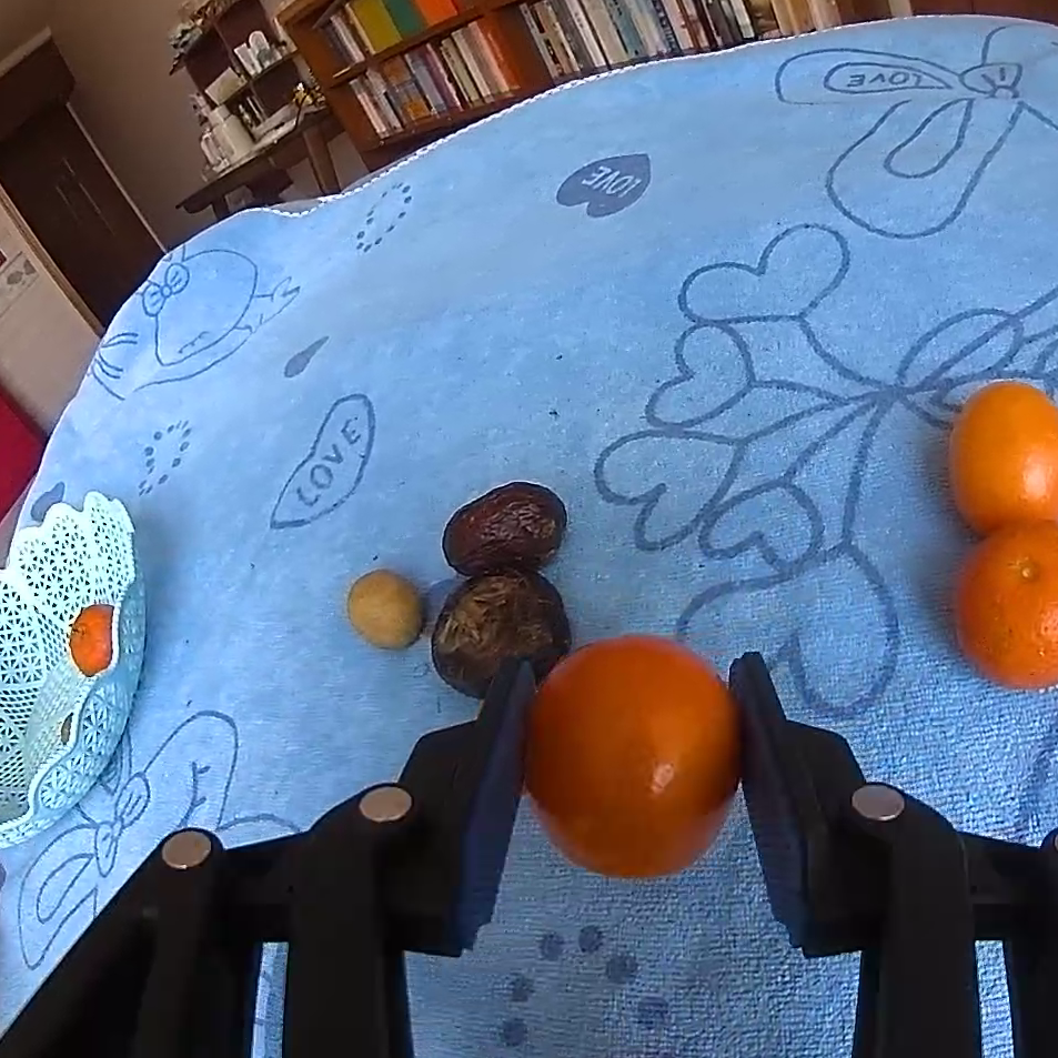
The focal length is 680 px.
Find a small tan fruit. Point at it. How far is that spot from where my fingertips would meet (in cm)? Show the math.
Where the fingertips would meet: at (636, 687), depth ≈ 12.9 cm
Small tan fruit: at (385, 608), depth ≈ 21.1 cm
Ahead = object depth − fingertip depth = 21.1 − 12.9 = 8.2 cm
Right of the fingertips ≈ -8.1 cm
Down from the fingertips ≈ -0.1 cm
Total distance = √(ahead² + right² + down²) = √(8.2² + (-8.1)² + (-0.1)²) = 11.5 cm
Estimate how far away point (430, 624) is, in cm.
22.3
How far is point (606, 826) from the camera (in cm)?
9.8
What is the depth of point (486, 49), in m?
1.430
